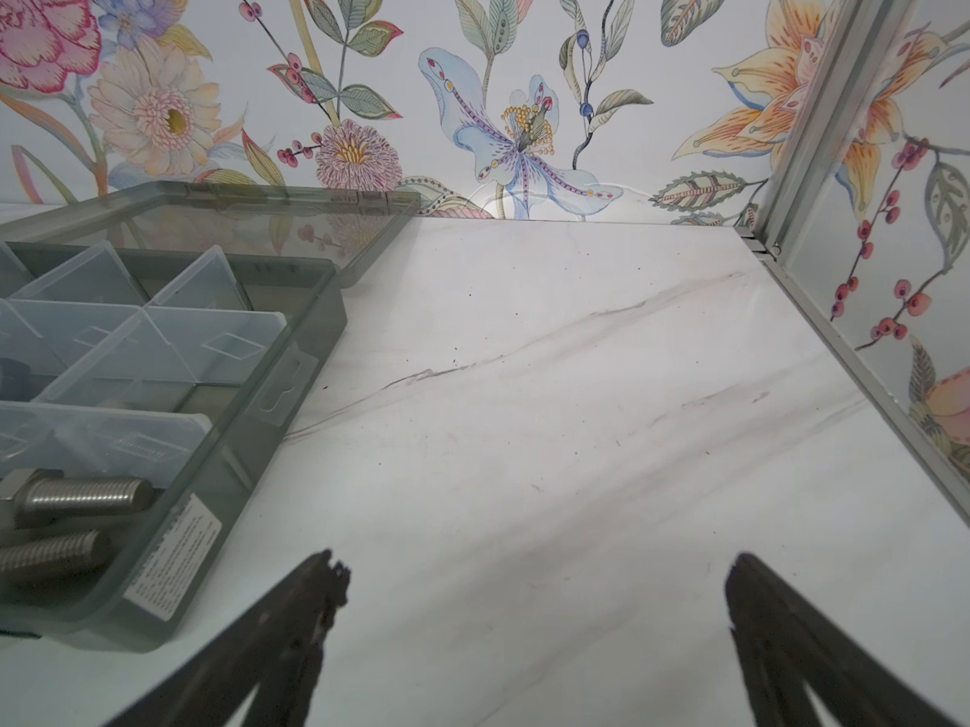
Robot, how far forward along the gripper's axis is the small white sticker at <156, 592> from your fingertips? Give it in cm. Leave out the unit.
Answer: 3.2
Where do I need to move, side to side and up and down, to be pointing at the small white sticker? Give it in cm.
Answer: left by 13.1 and down by 5.3
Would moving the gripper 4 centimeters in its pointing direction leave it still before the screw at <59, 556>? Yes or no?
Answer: yes
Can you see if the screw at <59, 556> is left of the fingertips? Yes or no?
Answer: yes
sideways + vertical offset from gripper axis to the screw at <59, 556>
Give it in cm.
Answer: left by 18.8 and down by 5.9
